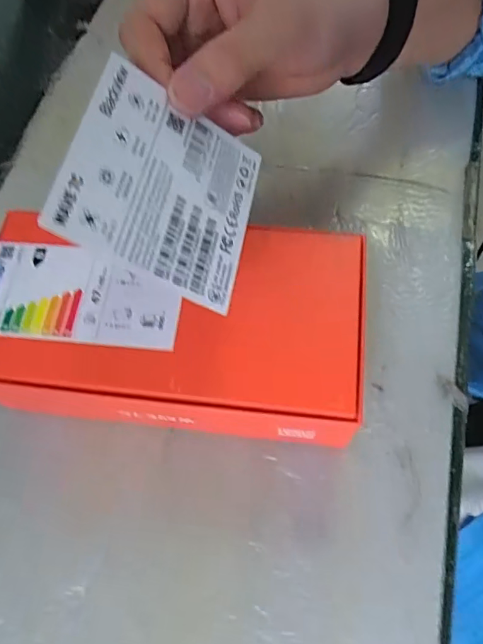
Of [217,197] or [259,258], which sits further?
[259,258]

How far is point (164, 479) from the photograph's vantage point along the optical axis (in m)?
0.239

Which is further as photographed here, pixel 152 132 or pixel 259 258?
pixel 259 258

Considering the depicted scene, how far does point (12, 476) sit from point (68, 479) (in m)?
0.029

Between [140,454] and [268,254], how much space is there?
119 mm

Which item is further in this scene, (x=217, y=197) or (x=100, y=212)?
(x=217, y=197)

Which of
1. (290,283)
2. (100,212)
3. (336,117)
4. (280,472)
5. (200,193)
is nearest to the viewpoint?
(100,212)

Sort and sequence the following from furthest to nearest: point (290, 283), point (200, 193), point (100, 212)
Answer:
point (290, 283), point (200, 193), point (100, 212)

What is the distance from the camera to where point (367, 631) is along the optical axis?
20.9 cm

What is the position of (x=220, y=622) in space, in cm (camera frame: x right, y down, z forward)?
(-1.0, 13.6, 21.5)

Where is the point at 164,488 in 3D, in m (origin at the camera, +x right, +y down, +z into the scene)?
(-0.038, 0.083, 0.238)

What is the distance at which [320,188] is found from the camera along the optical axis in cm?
31.1

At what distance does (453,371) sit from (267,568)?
0.450ft

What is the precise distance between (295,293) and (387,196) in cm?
13.0

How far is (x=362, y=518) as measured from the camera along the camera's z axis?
0.229 meters

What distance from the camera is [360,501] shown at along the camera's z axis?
23.2 cm

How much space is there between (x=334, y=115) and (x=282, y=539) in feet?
0.883

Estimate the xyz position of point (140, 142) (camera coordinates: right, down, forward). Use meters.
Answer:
(-0.037, -0.065, 0.174)

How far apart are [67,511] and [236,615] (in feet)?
0.312

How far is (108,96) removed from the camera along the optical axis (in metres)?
0.170

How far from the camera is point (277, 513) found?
0.232 meters

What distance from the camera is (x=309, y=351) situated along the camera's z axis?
20.3cm

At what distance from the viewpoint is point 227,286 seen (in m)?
0.181
